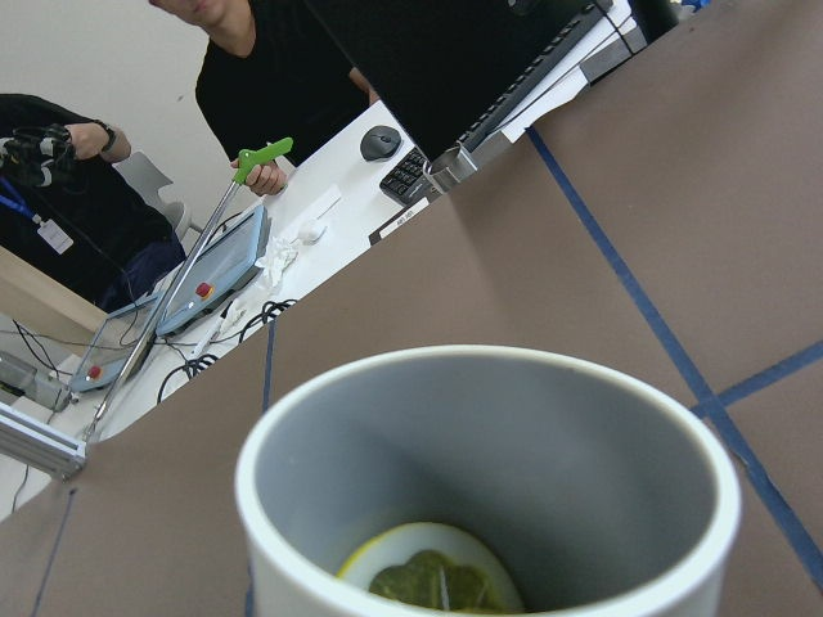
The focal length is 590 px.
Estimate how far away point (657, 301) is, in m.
0.428
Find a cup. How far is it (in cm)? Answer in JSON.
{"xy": [601, 494], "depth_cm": 13.9}
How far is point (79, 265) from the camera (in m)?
1.704
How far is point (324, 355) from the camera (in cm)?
65.9
